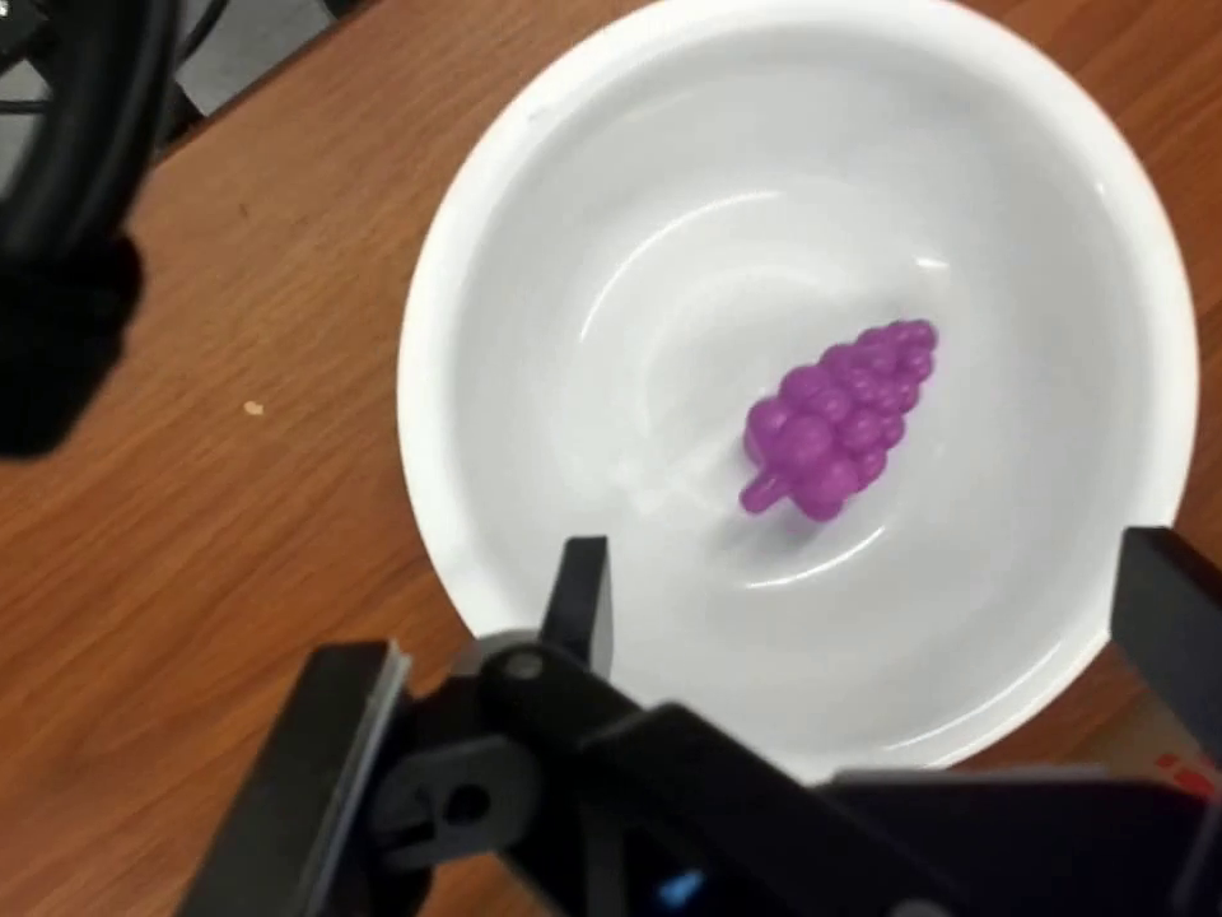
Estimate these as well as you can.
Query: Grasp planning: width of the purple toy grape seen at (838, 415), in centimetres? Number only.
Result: 4
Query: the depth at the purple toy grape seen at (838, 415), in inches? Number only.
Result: 11
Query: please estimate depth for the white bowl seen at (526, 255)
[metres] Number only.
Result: 0.25
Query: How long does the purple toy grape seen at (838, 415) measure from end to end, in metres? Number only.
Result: 0.08
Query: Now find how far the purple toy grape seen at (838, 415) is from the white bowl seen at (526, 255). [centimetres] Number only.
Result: 10
